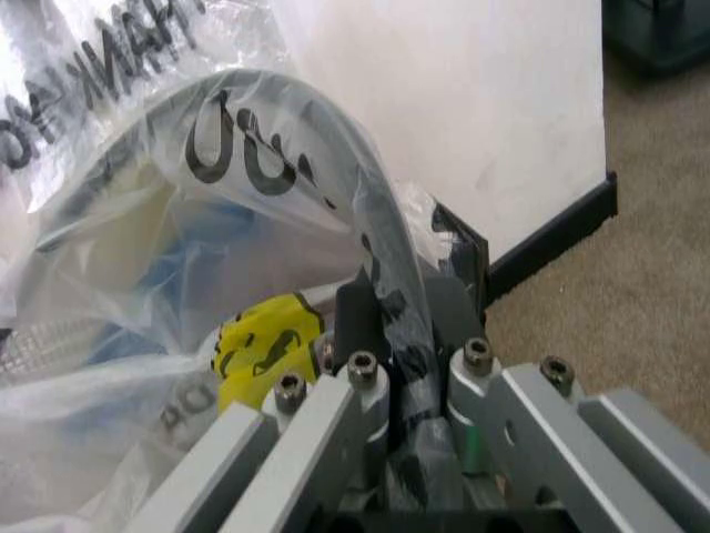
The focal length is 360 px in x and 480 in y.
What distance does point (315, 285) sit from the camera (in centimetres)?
14.7

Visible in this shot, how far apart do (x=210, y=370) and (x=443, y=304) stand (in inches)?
3.89

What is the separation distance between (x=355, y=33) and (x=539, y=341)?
37.1 centimetres

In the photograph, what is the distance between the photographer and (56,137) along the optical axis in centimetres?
30.9

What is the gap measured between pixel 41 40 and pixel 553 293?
0.60 metres

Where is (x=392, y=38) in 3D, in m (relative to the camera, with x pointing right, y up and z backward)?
(0.042, 0.179, -0.373)

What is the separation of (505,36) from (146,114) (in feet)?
1.28

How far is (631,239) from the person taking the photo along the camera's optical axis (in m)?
0.51

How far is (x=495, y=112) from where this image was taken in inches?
17.14

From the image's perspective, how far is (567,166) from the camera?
49.4 cm

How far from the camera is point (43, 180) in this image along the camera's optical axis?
12.50 inches

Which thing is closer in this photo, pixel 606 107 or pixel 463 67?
pixel 463 67

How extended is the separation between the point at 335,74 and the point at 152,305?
273 millimetres

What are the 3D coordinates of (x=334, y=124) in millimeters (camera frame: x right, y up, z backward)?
(-5, 33, -109)

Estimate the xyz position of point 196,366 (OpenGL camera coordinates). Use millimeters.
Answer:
(-66, -31, -153)

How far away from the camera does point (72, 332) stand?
0.558 ft

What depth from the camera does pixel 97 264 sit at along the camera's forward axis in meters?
0.17

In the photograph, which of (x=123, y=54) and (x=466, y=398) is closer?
(x=466, y=398)

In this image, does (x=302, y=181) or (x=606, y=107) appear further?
(x=606, y=107)

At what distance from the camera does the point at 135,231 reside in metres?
0.16

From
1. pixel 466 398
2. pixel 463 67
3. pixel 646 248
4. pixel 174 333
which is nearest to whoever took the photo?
pixel 466 398

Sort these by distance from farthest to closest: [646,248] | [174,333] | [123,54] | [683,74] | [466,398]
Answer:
[683,74] → [646,248] → [123,54] → [174,333] → [466,398]

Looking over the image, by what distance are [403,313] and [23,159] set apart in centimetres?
37.2
